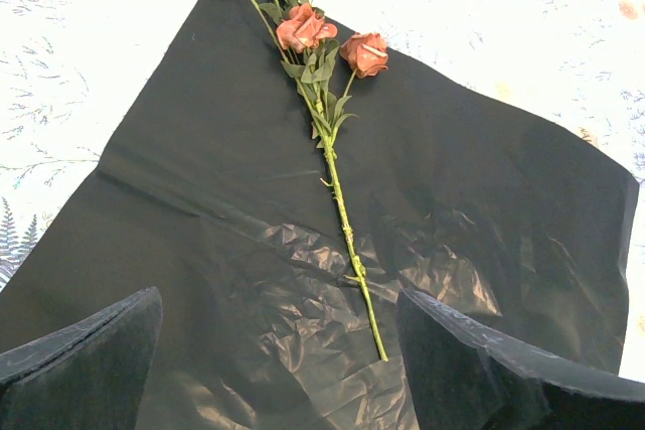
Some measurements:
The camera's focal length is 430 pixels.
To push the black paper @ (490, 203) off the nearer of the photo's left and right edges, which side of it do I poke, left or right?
left
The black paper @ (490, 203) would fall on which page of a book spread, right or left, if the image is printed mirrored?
left
